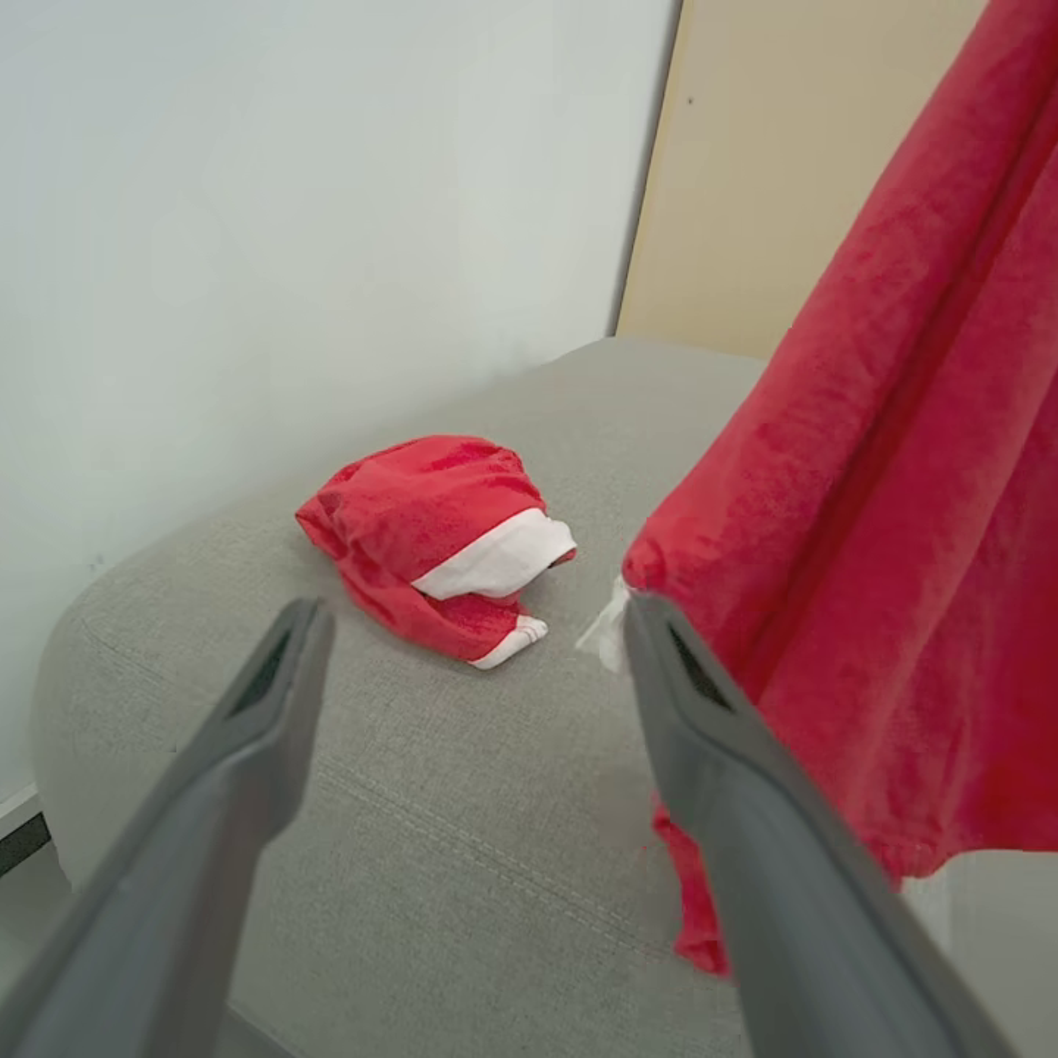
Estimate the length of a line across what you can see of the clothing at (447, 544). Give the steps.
Real size ≈ 15.1 cm
Endpoints: (381, 453), (523, 647)
Size in pixels = √((523 - 381)² + (647 - 453)²) = 240 px
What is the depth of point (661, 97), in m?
1.372
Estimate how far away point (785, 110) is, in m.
1.222
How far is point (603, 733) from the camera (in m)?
0.375
